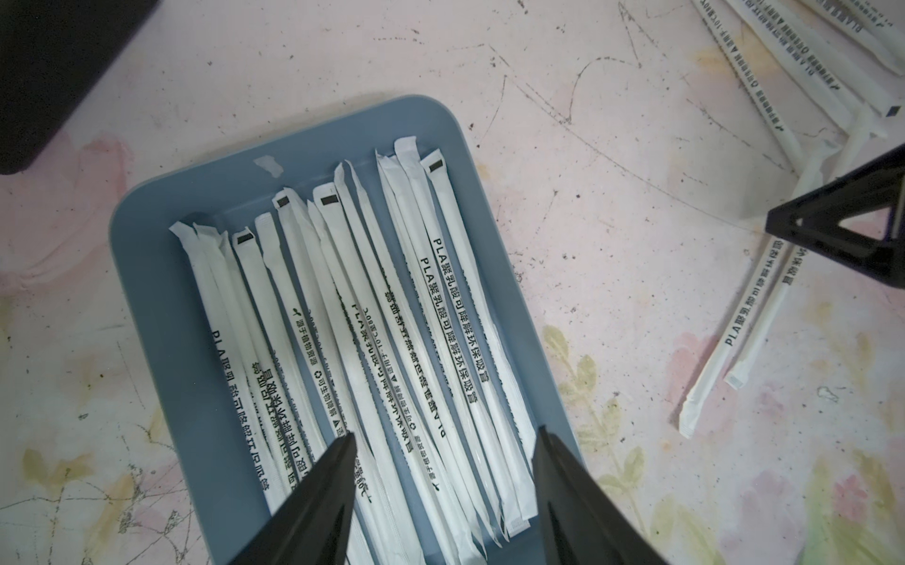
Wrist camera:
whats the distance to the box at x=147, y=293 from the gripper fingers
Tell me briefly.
0.173 m from the fingertips.
